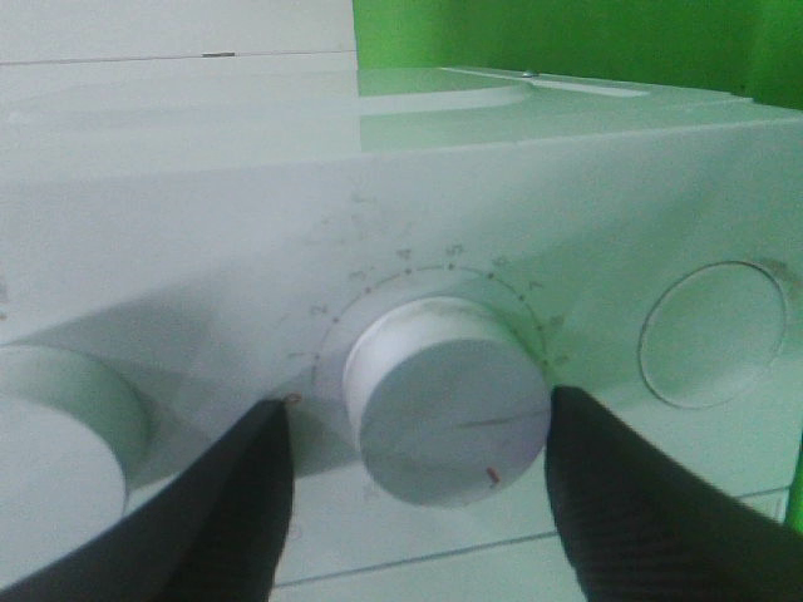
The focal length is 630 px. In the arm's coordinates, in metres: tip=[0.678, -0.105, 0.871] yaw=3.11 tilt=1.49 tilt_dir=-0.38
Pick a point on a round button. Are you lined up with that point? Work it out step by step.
Round button: at (712, 331)
Where the gripper would land if lowered straight down: (403, 440)
Gap right in the image ~ -0.005 m (measured parallel to the ground, though from here the point appears right of the landing spot)
Gap up in the image ~ 0.021 m
Image right, in the arm's axes = (cos(yaw), sin(yaw)) = (cos(3.11), sin(3.11)) = (-1.000, 0.032)
Image up, in the arm's axes = (-sin(yaw), cos(yaw)) = (-0.032, -1.000)
Move = gap right * image right + gap up * image up = -0.005 * (-1.000, 0.032) + 0.021 * (-0.032, -1.000) = (0.004, -0.021) m
New position = tip + move = (0.678, -0.105) + (0.004, -0.021) = (0.682, -0.126) m
Length of the move = sqrt(0.004**2 + (-0.021)**2) = 0.021 m
Lined up (within 0.02 m)? 0.021 >= 0.02, so no
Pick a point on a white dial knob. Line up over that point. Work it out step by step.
White dial knob: at (446, 401)
Where the gripper would land if lowered straight down: (403, 440)
Gap right in the image ~ 0.011 m
Gap up in the image ~ 0.010 m
Image right, in the arm's axes = (cos(yaw), sin(yaw)) = (cos(3.11), sin(3.11)) = (-1.000, 0.032)
Image up, in the arm's axes = (-sin(yaw), cos(yaw)) = (-0.032, -1.000)
Move = gap right * image right + gap up * image up = 0.011 * (-1.000, 0.032) + 0.010 * (-0.032, -1.000) = (-0.011, -0.010) m
New position = tip + move = (0.678, -0.105) + (-0.011, -0.010) = (0.667, -0.115) m
Length of the move = sqrt((-0.011)**2 + (-0.010)**2) = 0.015 m
Lined up before moving (within 0.02 m)? 0.015 < 0.02, so yes
